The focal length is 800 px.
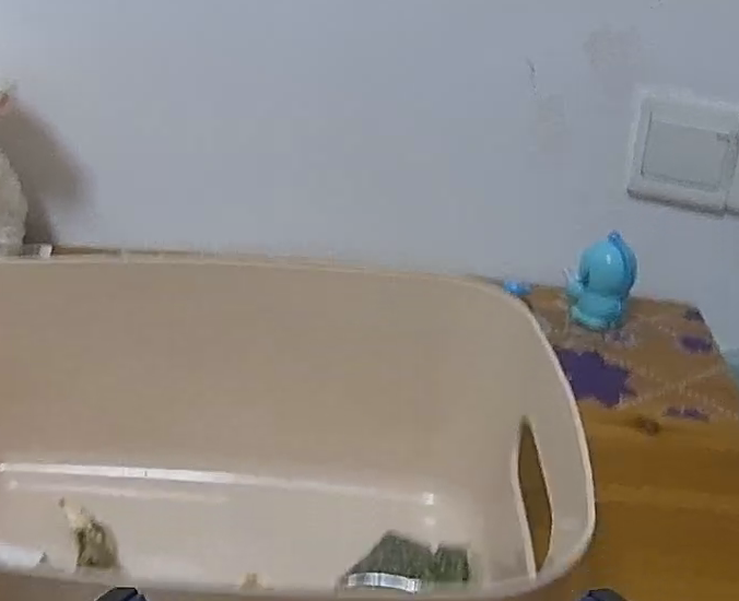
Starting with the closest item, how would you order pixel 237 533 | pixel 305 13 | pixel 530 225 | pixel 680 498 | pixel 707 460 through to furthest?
pixel 237 533 → pixel 680 498 → pixel 707 460 → pixel 305 13 → pixel 530 225

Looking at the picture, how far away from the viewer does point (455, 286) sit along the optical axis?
1.201ft

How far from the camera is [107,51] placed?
65.3 cm

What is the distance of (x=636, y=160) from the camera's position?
640 millimetres

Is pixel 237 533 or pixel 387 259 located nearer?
pixel 237 533

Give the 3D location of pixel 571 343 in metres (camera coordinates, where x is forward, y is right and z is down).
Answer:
(0.588, 0.148, 0.030)

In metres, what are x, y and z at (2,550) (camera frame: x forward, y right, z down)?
(0.350, -0.176, 0.115)

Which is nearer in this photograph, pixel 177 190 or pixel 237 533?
pixel 237 533

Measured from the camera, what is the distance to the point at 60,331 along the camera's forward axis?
38.3 centimetres

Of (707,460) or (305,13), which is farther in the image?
(305,13)

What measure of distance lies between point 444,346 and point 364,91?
33.6cm

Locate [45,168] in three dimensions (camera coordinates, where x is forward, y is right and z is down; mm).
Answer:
(701, -293, -126)

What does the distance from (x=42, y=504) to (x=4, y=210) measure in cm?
34.9

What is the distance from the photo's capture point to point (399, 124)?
65.6cm

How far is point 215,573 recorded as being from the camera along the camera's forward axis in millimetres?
346

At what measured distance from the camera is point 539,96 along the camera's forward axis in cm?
63.4

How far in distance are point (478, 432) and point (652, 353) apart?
26.9 centimetres

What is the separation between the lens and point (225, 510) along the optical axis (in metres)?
0.38

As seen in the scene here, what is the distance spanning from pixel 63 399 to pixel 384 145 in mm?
362

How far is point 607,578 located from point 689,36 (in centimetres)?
44.2

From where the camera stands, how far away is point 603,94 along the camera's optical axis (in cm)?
62.7

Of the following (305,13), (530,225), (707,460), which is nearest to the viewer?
(707,460)

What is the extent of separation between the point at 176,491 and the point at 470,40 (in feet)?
1.37
